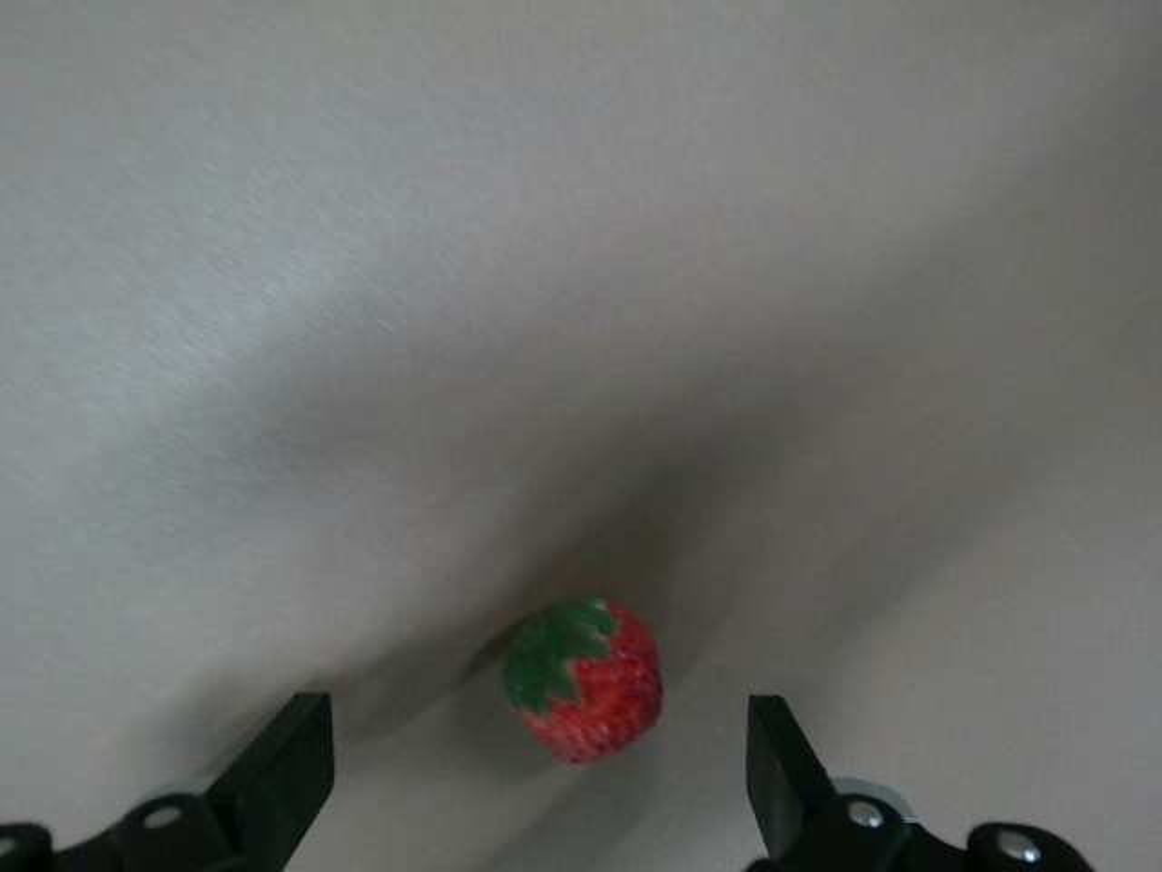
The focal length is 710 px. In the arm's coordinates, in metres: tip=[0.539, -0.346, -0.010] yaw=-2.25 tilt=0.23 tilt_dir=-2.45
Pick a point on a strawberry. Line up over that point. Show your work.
Strawberry: pixel (583, 682)
Spot straight below the gripper: (542, 710)
Offset right in the image ≈ 0.005 m
Offset up in the image ≈ 0.017 m
Image right, in the arm's axes = (cos(yaw), sin(yaw)) = (cos(-2.25), sin(-2.25)) = (-0.628, -0.778)
Image up, in the arm's axes = (-sin(yaw), cos(yaw)) = (0.778, -0.628)
Move = offset right * image right + offset up * image up = 0.005 * (-0.628, -0.778) + 0.017 * (0.778, -0.628) = (0.010, -0.015) m
Goal = tip + move = (0.539, -0.346) + (0.010, -0.015) = (0.549, -0.361) m
Length of the move = sqrt(0.010^2 + (-0.015)^2) = 0.018 m
Lined up already (within 0.02 m)? 0.018 < 0.02, so yes
